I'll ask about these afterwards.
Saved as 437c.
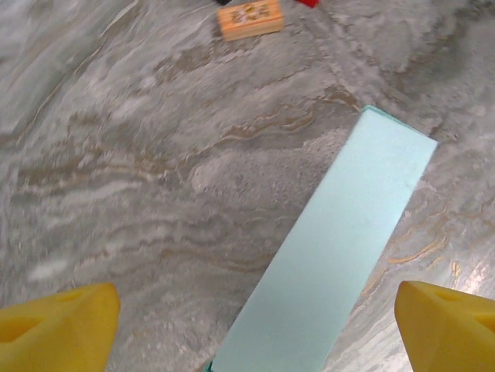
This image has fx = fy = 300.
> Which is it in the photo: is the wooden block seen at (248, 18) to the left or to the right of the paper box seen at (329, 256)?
left
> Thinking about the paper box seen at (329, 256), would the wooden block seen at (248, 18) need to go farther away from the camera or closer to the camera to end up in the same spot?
closer
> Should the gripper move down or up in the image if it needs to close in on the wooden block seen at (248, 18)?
up
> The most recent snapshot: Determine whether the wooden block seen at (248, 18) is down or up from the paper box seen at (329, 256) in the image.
up
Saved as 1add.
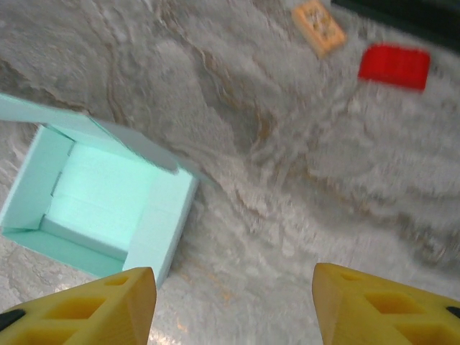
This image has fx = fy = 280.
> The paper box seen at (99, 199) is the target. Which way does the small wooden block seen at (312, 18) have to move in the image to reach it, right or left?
left
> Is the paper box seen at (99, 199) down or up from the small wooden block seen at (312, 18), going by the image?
down
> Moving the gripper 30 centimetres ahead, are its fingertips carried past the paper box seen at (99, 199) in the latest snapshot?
yes
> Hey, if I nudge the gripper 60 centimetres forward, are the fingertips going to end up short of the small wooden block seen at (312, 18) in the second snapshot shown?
no
